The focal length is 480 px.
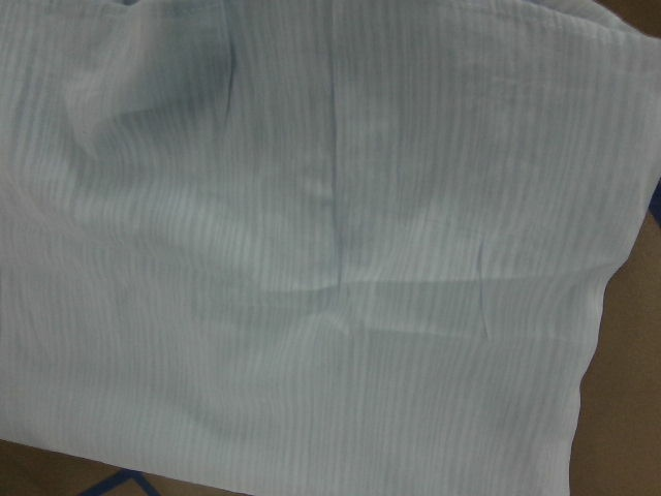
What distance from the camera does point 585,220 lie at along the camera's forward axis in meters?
0.222

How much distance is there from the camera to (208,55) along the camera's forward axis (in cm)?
24.4

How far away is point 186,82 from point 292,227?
9.4 centimetres

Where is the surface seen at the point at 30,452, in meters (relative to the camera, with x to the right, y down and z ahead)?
(-0.216, 0.147, 0.340)

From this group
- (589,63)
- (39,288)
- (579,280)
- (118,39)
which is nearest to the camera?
(589,63)

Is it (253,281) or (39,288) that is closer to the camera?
(253,281)

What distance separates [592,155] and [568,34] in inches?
2.12

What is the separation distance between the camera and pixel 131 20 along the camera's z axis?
247 mm

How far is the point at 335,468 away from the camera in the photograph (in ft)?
0.936

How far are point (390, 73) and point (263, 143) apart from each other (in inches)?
2.91

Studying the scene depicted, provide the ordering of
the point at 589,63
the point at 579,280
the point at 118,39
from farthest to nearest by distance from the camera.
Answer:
1. the point at 118,39
2. the point at 579,280
3. the point at 589,63

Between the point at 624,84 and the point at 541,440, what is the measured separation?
0.594ft

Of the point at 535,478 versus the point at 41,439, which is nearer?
the point at 535,478

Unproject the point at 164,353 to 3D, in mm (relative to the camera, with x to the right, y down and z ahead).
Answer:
(-105, 68, 301)

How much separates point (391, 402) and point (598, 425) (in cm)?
11.3

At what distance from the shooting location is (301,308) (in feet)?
0.891

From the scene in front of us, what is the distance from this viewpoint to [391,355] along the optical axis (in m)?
0.262

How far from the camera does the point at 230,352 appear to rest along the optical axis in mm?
287

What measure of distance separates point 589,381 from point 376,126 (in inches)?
6.94

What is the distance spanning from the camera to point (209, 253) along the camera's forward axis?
26.8 centimetres

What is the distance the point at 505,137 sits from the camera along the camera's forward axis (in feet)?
0.738

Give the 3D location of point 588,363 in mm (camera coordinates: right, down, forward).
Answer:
(129, 59, 241)

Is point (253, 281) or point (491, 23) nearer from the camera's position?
point (491, 23)
